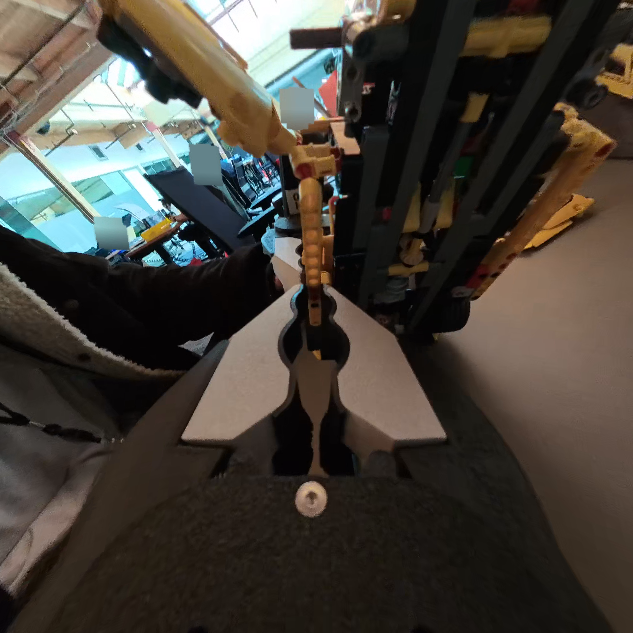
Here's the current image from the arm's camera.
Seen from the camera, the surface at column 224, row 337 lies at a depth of 43.0 centimetres.
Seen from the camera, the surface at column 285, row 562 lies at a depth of 4.2 centimetres.
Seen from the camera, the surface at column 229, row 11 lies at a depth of 433.0 centimetres.
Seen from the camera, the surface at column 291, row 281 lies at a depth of 19.6 centimetres.
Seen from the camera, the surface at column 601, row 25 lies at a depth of 7.3 centimetres.
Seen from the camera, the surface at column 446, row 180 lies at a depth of 10.7 centimetres.
